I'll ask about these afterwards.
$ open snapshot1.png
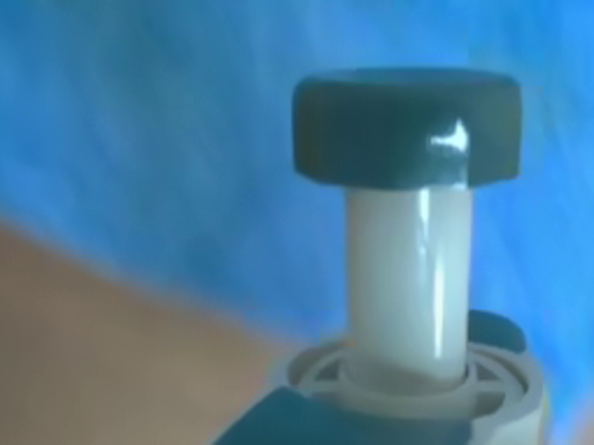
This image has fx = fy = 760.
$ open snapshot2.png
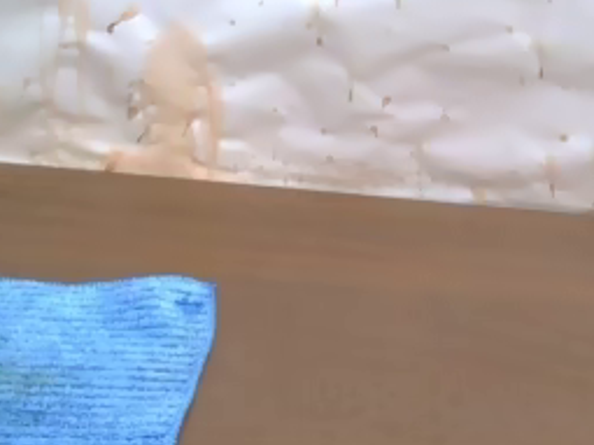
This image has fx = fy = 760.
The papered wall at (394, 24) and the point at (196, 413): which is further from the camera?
The papered wall at (394, 24).
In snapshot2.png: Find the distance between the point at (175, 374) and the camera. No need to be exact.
~39 cm.
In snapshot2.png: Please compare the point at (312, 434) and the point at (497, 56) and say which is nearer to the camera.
The point at (312, 434).
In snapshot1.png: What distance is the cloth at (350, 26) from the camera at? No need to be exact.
~25 cm.
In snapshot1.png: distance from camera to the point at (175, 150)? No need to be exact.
~25 cm.
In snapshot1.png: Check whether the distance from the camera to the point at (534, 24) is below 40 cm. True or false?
True.
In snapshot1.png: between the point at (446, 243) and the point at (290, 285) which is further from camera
The point at (290, 285).
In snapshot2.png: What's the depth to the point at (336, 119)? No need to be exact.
~60 cm.
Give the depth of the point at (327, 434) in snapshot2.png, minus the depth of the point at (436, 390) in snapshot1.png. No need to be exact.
28 cm.
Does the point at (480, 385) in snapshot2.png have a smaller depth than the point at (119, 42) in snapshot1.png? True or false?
False.
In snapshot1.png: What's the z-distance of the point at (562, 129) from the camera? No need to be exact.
~25 cm.
